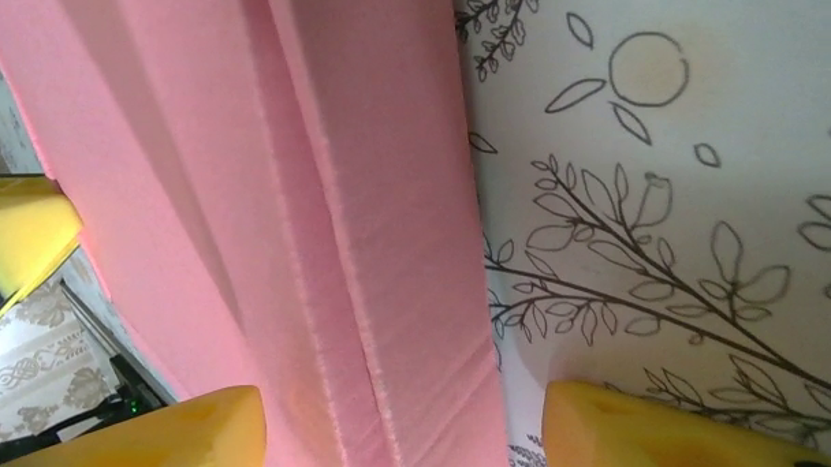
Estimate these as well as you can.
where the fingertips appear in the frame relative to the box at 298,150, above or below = below
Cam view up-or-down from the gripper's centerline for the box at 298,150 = up
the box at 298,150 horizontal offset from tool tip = left by 0.5 inches
